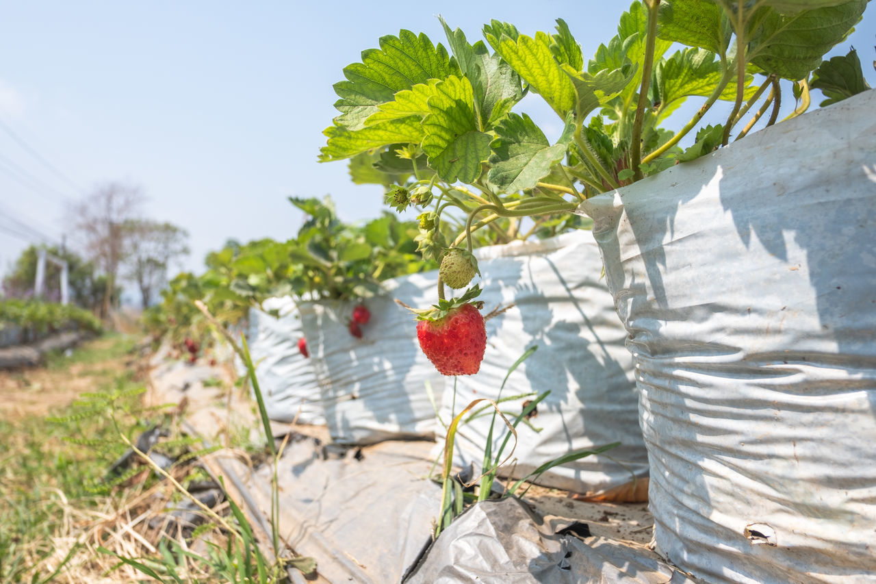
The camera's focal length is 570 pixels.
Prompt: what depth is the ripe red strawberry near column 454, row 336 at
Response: Roughly 29.9 centimetres.

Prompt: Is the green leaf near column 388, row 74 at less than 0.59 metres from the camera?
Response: Yes

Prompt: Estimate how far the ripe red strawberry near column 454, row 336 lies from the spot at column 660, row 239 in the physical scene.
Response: Around 11.3 centimetres.

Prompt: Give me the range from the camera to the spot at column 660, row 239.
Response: About 27.9 centimetres from the camera.

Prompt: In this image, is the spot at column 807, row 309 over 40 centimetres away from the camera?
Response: No

